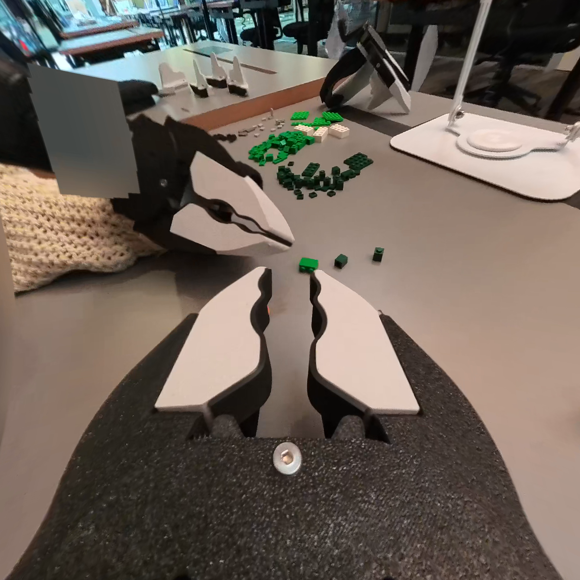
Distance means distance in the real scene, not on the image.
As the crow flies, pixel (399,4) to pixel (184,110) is 1.85 metres.
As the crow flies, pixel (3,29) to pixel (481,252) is 4.37 metres.
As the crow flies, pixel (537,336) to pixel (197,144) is 0.27 metres.
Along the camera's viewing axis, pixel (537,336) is 0.17 metres out.
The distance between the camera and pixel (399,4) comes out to 1.44 metres.
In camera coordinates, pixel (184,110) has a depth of 0.49 metres.
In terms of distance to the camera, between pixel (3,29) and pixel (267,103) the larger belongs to pixel (3,29).
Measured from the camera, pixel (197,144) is 0.17 metres away.
